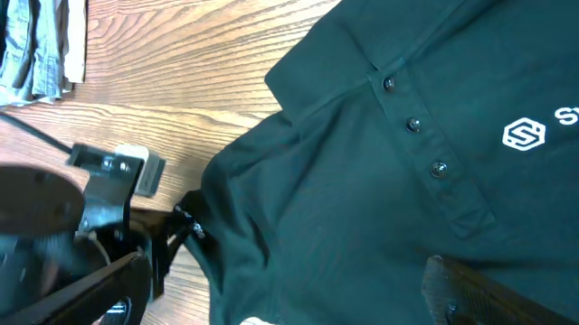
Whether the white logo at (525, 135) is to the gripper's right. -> Yep
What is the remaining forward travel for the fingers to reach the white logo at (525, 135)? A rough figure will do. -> 4in
